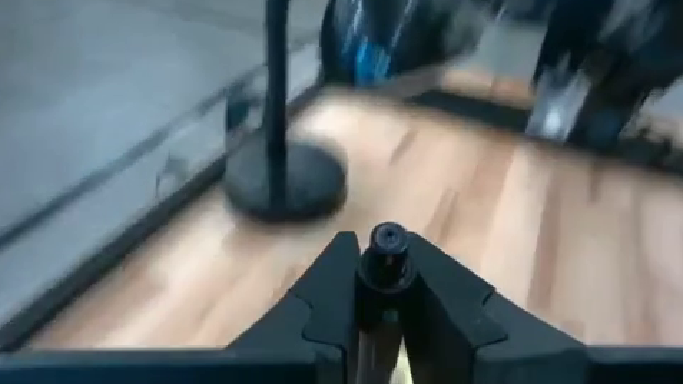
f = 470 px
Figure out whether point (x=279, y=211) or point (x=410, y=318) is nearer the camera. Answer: point (x=410, y=318)
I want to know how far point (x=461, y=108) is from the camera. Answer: ~657mm
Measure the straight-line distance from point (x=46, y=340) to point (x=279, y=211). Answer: ~206mm
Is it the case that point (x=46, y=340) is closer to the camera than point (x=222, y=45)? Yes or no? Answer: yes
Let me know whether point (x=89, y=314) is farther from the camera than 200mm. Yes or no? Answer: yes
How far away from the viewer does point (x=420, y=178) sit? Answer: ~531mm
